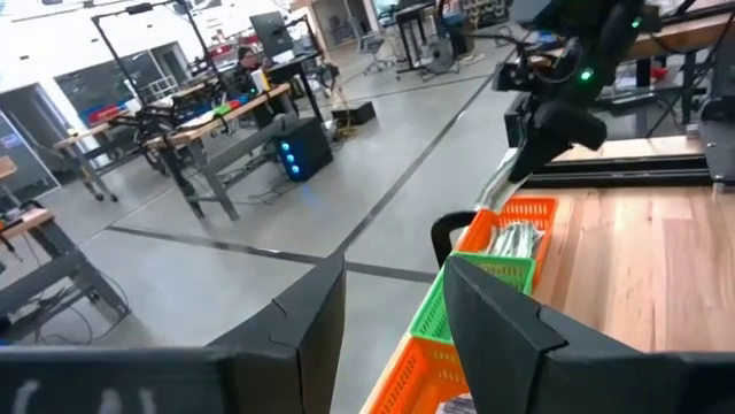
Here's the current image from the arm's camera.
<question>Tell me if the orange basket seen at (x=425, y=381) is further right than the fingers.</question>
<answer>yes</answer>
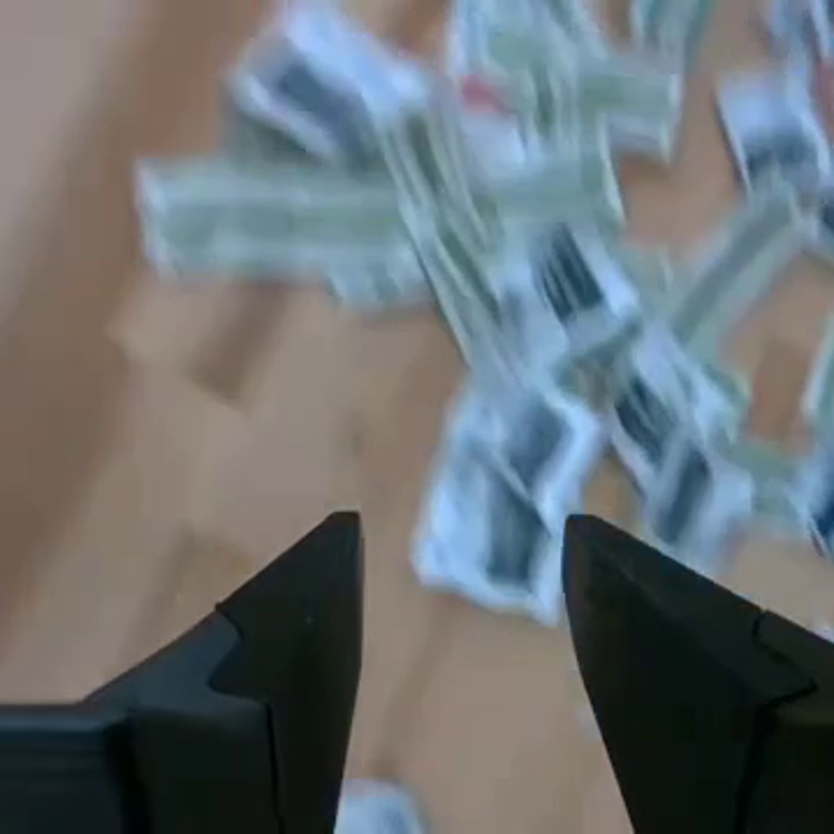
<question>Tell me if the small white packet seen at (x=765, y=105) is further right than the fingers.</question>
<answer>yes</answer>
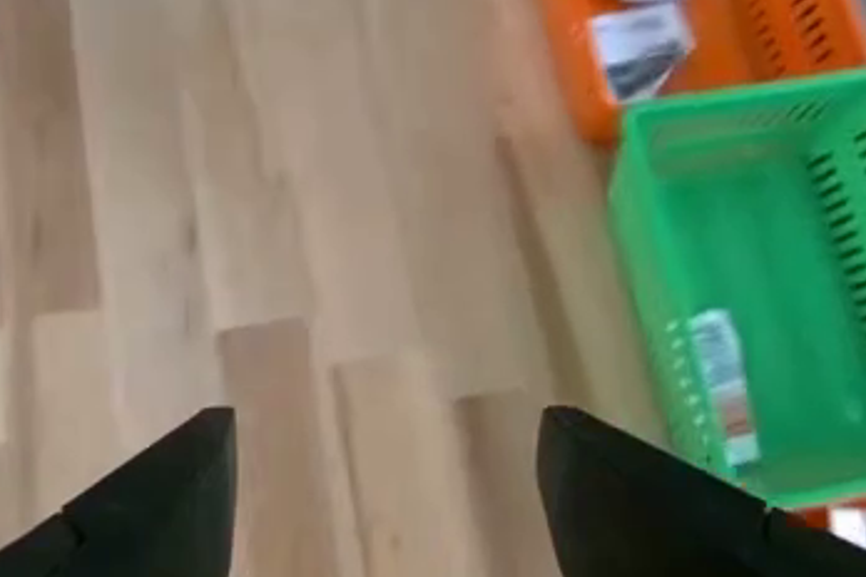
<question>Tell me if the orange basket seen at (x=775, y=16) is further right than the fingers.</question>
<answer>yes</answer>
